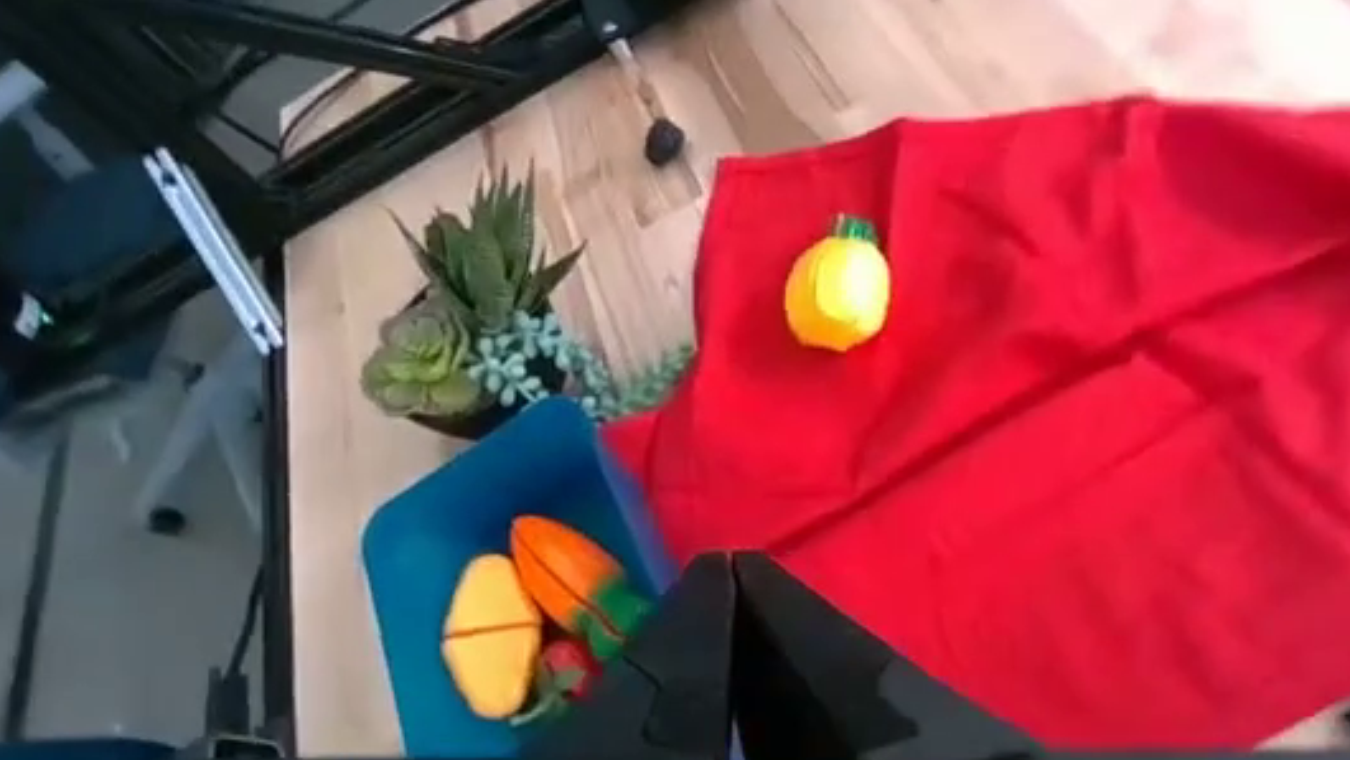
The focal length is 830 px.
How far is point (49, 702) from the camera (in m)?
1.756
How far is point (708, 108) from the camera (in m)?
0.535
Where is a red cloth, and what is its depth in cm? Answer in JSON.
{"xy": [1104, 484], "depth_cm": 33.3}
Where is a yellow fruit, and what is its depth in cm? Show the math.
Pixel: (494, 618)
Edge pixels: (491, 555), (491, 718)
Apparent span = 718 − 555 = 163 px
Real span ≈ 7.5 cm
Distance from the camera = focal length × real span ÷ apparent span = 830 × 7.5 ÷ 163 = 38.2 cm
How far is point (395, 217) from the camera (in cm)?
61.1
